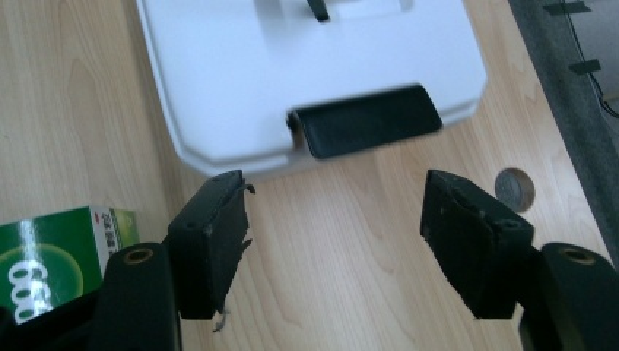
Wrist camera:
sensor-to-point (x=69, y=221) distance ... 7.5in
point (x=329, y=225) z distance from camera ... 11.6in
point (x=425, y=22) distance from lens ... 7.4in
